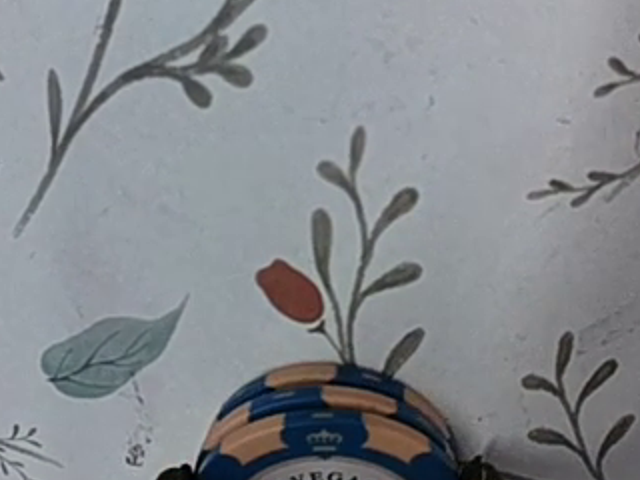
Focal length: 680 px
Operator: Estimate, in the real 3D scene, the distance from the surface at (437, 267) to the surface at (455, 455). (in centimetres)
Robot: Around 3.2 centimetres.
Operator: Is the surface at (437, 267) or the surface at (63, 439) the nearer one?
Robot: The closer one is the surface at (437, 267).
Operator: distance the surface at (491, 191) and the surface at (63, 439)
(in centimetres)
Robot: It's about 8.5 centimetres.
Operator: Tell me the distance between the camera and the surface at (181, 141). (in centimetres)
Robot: I'd say 9.0 centimetres.
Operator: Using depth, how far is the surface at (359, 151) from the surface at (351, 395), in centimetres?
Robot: 3.3 centimetres or so.
